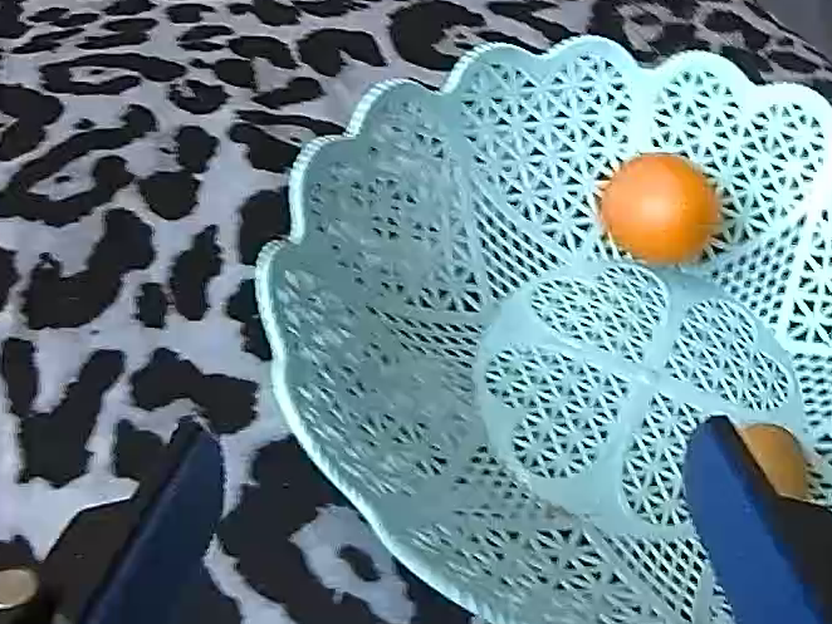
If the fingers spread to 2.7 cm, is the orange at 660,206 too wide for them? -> yes
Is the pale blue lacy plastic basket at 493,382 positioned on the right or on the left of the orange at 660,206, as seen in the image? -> left
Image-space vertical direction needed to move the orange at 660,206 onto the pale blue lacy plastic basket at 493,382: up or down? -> down
